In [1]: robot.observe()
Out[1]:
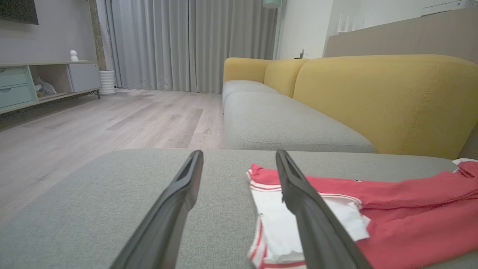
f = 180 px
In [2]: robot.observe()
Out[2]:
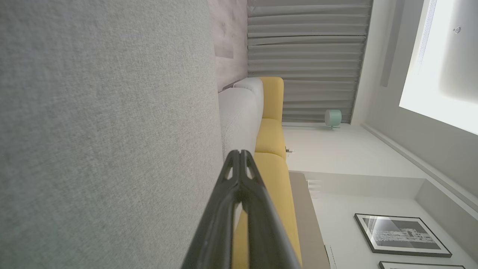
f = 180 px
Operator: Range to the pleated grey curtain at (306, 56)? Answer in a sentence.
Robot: It's 3200 millimetres away.
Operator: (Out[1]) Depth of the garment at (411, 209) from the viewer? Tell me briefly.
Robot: 254 millimetres from the camera.
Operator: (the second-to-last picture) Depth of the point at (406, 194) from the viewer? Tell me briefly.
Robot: Roughly 265 millimetres from the viewpoint.
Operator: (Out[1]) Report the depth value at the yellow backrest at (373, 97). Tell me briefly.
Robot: Somewhere near 764 millimetres.
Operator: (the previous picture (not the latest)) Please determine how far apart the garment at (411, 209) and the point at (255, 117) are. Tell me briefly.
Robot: Looks like 630 millimetres.
